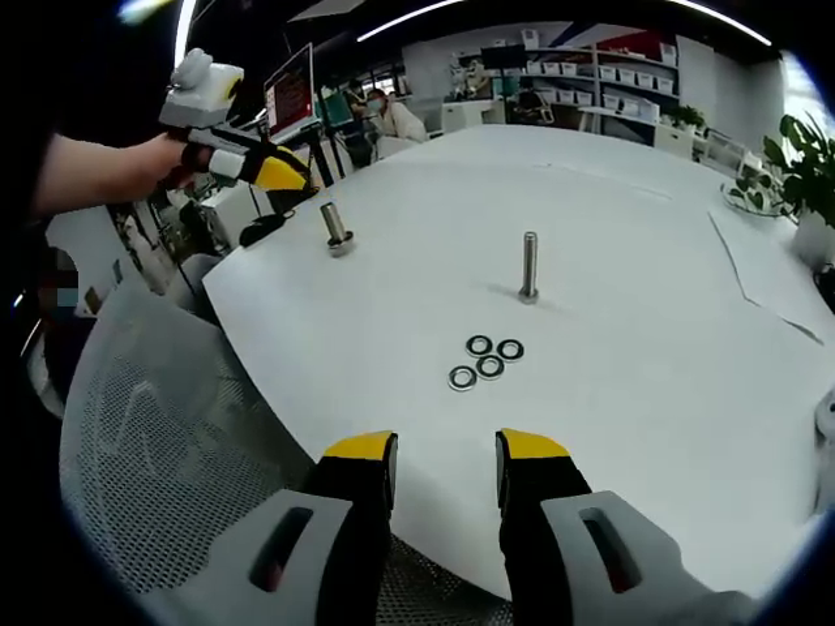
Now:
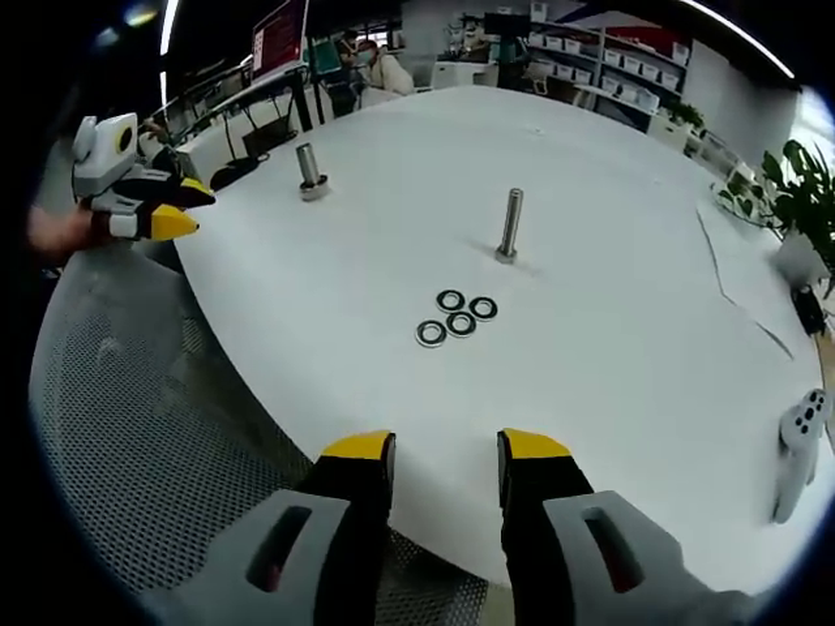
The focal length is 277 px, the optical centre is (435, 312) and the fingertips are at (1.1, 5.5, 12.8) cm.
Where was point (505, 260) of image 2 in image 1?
[528, 301]
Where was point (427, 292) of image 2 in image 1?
[455, 339]
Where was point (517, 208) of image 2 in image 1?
[533, 250]
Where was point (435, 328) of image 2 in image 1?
[466, 372]
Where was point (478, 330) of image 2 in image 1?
[506, 371]
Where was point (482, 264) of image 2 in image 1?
[505, 306]
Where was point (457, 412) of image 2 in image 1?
[488, 448]
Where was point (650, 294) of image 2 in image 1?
[671, 313]
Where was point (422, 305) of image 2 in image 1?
[451, 352]
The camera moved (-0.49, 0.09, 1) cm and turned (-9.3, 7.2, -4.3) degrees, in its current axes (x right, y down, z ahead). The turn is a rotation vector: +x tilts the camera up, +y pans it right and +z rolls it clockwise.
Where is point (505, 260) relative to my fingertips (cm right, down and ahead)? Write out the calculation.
Match in image 1: (528, 301)
Lens distortion: too large to triangulate
Depth by eye ≈ 21.3 cm
Right of the camera ≈ 5.6 cm
Down from the camera ≈ -4.2 cm
Offset = (right, down, depth) − fingertips = (5.6, -4.2, 21.3) − (1.1, 5.5, 12.8) = (4.5, -9.7, 8.5) cm
Between the fingers? no
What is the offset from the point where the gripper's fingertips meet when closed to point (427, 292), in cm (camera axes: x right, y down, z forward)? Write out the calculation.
Match in image 1: (455, 339)
Lens distortion: small
Without the rotation = (455, 339) rotated by (9.3, -7.2, 4.3) degrees = (420, 294)
Parallax in x = 420 − 427 = -7 px, too small to triangulate
Depth by eye ≈ 19.8 cm
Right of the camera = (x − centre x) × depth / focal length = (427 − 435) × 19.8 / 277 = -0.6 cm
Down from the camera = (y − centre y) × depth / focal length = (292 − 312) × 19.8 / 277 = -1.4 cm
Offset = (right, down, depth) − fingertips = (-0.6, -1.4, 19.8) − (1.1, 5.5, 12.8) = (-1.7, -6.9, 7.0) cm
Between the fingers? no
